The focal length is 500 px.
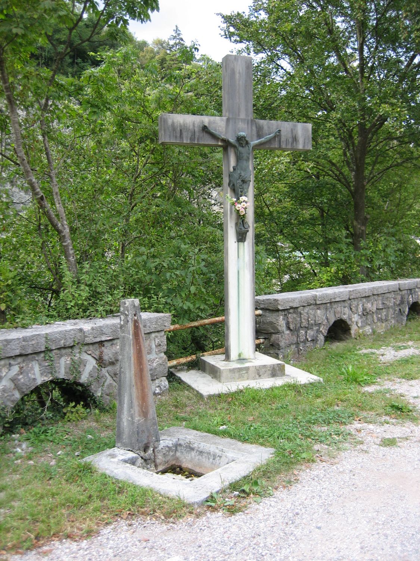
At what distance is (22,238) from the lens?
19.4 feet

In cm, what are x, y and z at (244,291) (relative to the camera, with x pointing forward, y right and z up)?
(565, 40, -13)

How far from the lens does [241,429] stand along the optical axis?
4078 mm

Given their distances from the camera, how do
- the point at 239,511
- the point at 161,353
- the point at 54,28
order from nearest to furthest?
the point at 239,511 < the point at 161,353 < the point at 54,28

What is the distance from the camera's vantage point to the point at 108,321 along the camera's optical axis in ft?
16.0

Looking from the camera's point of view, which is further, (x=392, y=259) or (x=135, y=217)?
(x=392, y=259)

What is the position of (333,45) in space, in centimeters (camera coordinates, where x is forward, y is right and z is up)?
(1052, 263, 499)

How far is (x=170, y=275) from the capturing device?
596 cm

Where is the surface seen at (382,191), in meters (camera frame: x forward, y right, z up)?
(12.51, 4.35, 2.24)

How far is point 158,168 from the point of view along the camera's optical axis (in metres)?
7.04

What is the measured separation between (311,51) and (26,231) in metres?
7.42

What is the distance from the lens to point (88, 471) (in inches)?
127

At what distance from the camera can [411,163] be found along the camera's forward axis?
12008 mm

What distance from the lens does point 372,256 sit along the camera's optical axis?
35.2 feet

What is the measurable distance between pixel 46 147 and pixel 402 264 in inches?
349

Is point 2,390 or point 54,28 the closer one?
point 2,390

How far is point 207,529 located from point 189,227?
4.80m

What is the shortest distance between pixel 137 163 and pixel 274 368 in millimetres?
3477

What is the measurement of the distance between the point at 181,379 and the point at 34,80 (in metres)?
3.68

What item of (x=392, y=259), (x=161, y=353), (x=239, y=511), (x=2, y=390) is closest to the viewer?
(x=239, y=511)

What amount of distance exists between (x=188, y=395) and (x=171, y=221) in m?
2.75

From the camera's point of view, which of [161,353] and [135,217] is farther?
[135,217]

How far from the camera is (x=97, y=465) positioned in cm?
329
